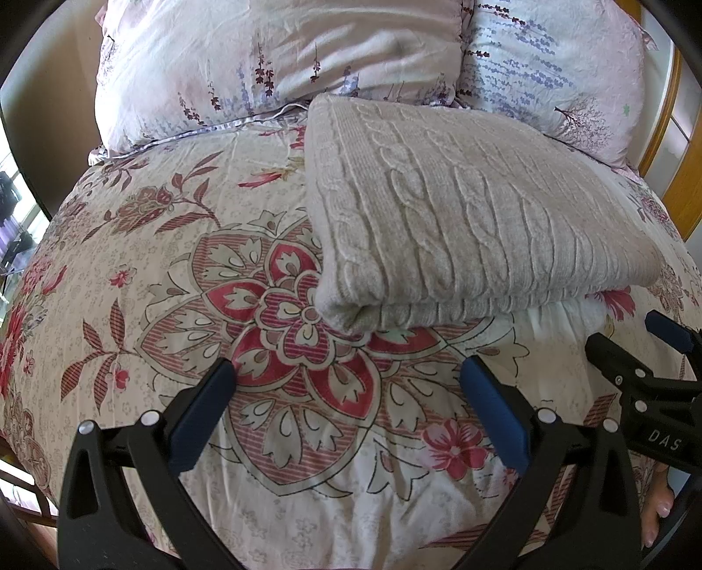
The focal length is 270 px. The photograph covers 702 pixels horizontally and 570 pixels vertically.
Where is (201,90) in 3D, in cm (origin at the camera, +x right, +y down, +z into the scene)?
(-16.8, -22.1, 21.0)

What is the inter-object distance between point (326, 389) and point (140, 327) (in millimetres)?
116

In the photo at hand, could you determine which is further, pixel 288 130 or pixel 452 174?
pixel 288 130

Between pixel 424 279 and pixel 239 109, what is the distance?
30.0 centimetres

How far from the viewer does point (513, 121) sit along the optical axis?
191mm

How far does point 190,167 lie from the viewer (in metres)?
0.220

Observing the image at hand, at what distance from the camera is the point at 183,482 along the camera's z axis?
0.252ft

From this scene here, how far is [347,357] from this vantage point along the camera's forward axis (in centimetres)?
11.3

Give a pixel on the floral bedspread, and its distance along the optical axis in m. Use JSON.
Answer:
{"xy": [175, 307], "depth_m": 0.129}

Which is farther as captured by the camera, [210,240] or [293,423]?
[210,240]

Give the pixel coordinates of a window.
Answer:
(28, 198)

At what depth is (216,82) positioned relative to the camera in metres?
0.207

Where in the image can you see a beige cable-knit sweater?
(461, 215)

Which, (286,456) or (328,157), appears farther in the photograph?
(328,157)

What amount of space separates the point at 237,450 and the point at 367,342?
0.246 feet

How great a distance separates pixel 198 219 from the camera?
0.172 metres

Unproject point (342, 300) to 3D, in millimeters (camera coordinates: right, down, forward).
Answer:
(-2, 5, 93)

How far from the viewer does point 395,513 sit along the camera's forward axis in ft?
0.246

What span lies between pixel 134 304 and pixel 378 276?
151 mm

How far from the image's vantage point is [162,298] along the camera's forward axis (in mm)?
133
